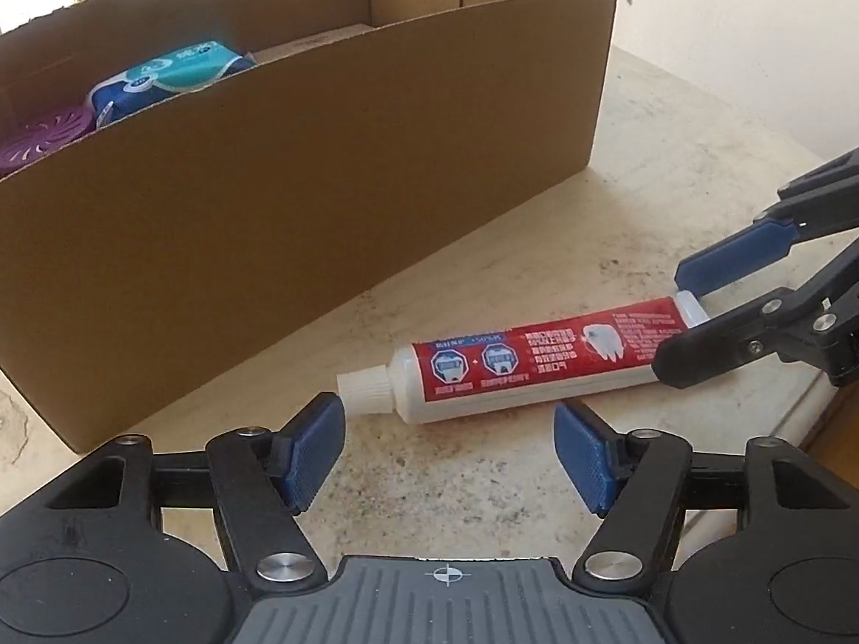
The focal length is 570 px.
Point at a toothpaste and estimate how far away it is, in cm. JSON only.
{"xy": [594, 352], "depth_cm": 17.7}
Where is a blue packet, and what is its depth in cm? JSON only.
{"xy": [188, 69], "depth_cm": 24.6}
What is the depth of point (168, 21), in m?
0.285
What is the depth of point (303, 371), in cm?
18.1
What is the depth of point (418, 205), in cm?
20.8
